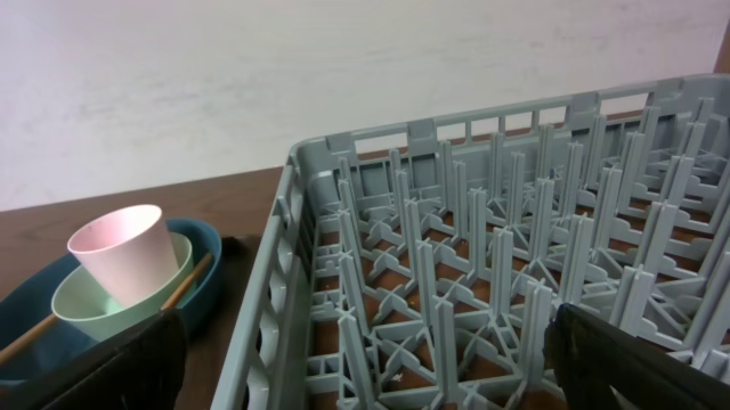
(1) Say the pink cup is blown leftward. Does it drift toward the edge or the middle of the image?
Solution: The edge
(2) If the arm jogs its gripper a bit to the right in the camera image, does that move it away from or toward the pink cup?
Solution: Away from
